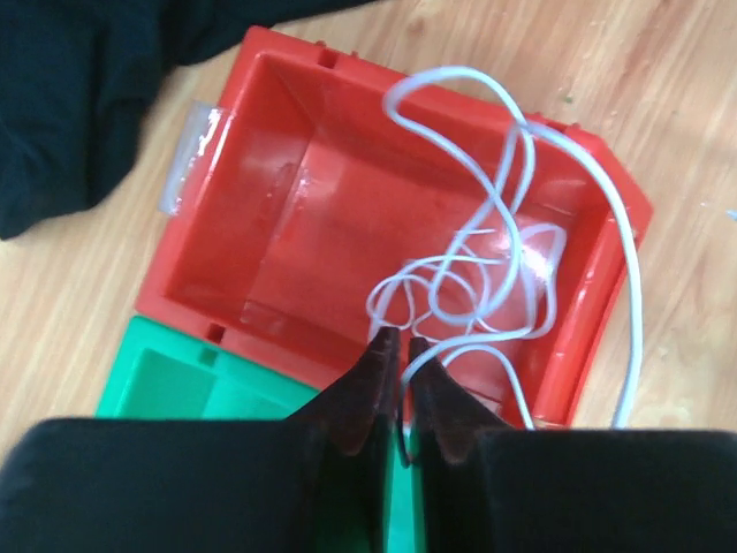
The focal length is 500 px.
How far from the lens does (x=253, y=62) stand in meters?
0.19

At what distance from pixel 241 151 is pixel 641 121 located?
195 mm

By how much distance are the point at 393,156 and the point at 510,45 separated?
0.280 ft

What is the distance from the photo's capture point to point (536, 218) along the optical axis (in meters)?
0.24

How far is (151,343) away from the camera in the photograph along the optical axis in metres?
0.19

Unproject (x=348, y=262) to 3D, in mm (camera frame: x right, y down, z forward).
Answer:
(-10, -7, 259)

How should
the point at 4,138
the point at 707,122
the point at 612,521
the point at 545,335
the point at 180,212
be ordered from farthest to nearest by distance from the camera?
1. the point at 4,138
2. the point at 707,122
3. the point at 545,335
4. the point at 180,212
5. the point at 612,521

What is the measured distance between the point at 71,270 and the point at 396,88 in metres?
0.21

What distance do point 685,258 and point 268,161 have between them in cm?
20.7

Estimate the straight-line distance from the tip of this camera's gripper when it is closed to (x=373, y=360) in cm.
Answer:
3.3

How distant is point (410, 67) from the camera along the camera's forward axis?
263 mm

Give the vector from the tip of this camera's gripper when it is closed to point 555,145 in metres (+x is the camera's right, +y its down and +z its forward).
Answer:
(0.057, -0.067, 0.025)

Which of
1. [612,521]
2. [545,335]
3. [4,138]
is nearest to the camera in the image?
[612,521]

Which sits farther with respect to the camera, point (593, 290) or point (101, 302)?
point (101, 302)

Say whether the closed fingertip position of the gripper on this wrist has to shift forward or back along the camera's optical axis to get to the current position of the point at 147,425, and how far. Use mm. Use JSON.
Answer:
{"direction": "back", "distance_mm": 113}

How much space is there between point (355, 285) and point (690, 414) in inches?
7.00

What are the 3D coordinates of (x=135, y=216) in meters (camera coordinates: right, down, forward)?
(-0.128, -0.033, 0.283)

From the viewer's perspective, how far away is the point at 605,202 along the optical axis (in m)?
0.20

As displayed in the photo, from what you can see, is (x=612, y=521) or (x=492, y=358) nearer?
(x=612, y=521)

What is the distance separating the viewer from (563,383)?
20.2 cm

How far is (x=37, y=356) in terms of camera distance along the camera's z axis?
288 millimetres

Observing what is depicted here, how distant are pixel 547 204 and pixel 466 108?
0.259 ft

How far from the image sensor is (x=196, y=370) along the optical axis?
0.24 meters

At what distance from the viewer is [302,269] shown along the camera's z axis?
0.861 feet

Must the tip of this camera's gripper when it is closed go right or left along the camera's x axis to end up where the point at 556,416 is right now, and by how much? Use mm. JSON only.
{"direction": "right", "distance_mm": 69}

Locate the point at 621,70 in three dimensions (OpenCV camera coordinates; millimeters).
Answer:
(129, -105, 245)

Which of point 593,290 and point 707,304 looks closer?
point 593,290
